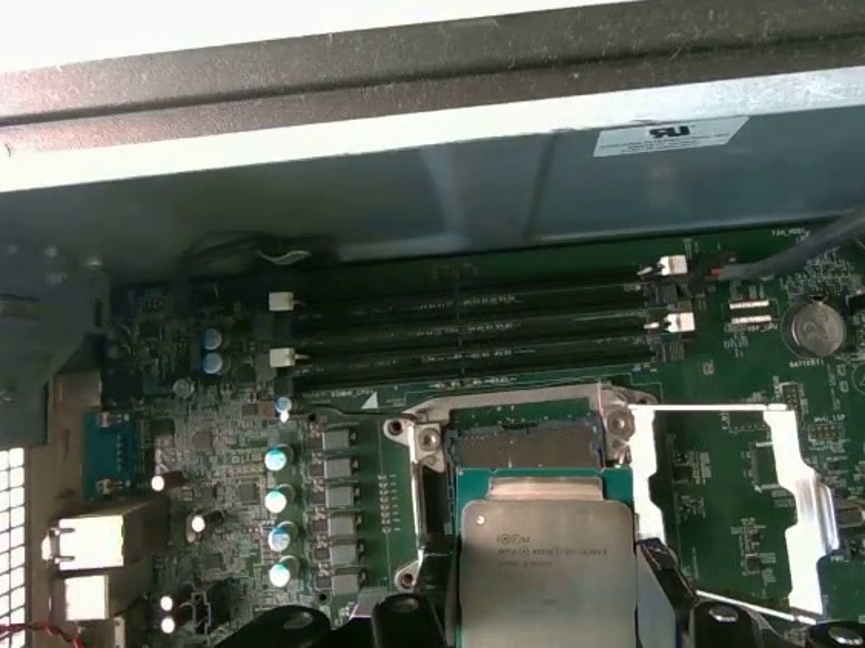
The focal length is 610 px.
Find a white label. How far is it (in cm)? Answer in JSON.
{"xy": [669, 135], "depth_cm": 12.9}
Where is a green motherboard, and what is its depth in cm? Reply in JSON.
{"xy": [211, 447], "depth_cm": 23.2}
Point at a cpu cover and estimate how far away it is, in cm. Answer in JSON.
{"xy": [805, 515], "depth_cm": 17.0}
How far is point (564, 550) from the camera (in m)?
0.15
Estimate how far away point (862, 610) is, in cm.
21.7
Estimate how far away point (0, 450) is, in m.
0.19
